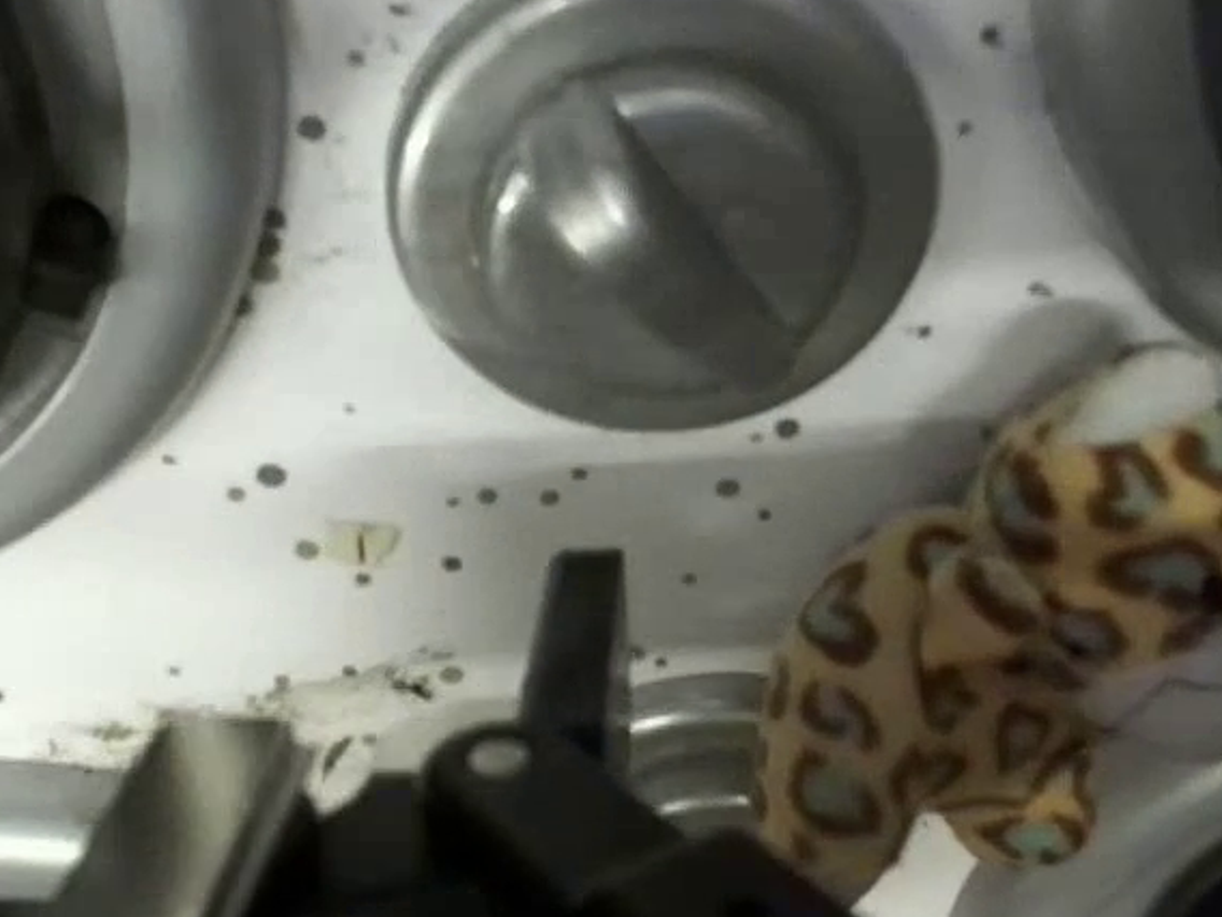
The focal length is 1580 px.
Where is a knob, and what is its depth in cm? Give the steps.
Pixel: (663, 145)
Opposite edges: (392, 178), (936, 178)
Apparent size = 936 − 392 = 544 px
Actual size ≈ 5.1 cm
Distance from the camera = focal length × actual size ÷ apparent size = 1580 × 5.1 ÷ 544 = 14.8 cm
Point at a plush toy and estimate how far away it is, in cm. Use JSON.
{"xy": [1027, 608], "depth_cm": 15.0}
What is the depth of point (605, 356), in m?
0.158
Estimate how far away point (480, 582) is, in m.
0.181
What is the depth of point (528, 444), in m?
0.169
